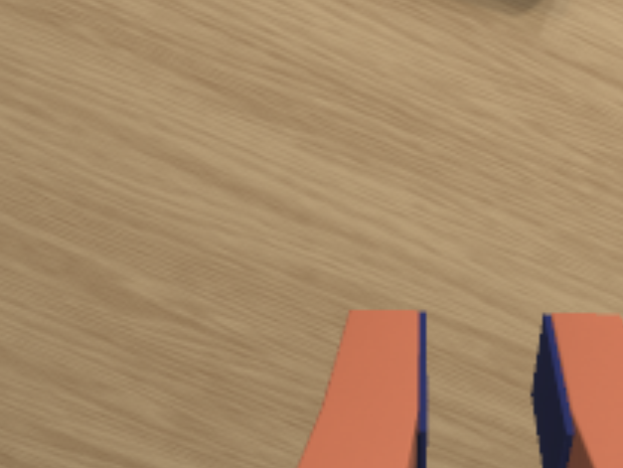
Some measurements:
Operator: Length of the straight line joining pixel (439, 132) and pixel (505, 448)?
(A) 13.3 cm
(B) 23.9 cm
Robot: A
Operator: How far away from the viewer does pixel (222, 34) sit?
(A) 46.1 cm
(B) 28.9 cm
Robot: B
Operator: Give the 3D distance separating pixel (222, 34) and pixel (445, 70).
(A) 8.7 cm
(B) 4.9 cm
Robot: A
Operator: Give me the range from the camera to pixel (505, 448).
(A) 44.8 cm
(B) 64.4 cm
(C) 92.6 cm
(D) 31.1 cm
Robot: D
